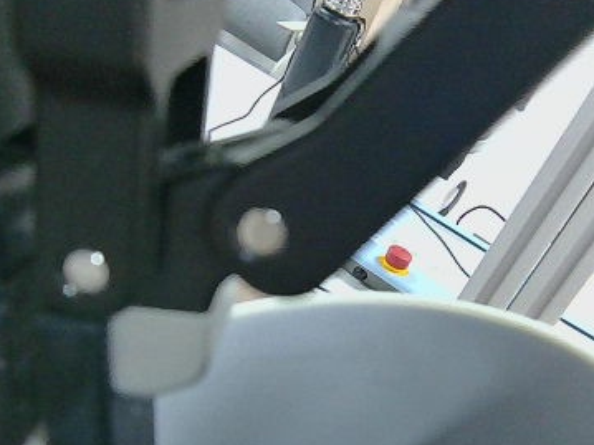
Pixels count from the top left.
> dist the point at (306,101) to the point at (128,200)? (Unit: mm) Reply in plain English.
Around 21 mm.
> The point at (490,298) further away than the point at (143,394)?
yep
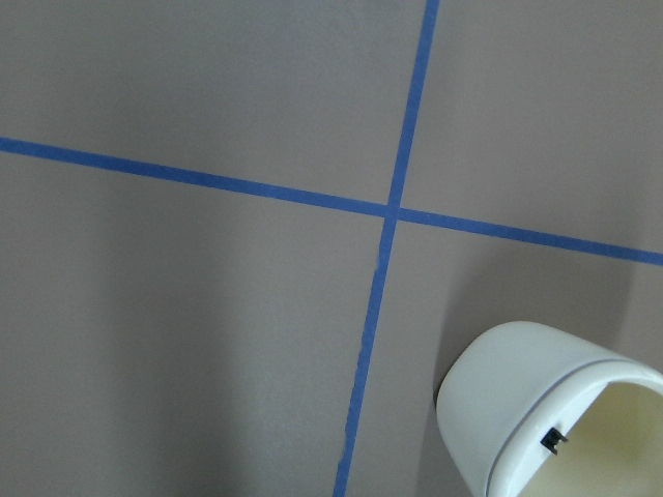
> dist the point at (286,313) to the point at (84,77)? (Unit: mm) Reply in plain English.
Around 227 mm.
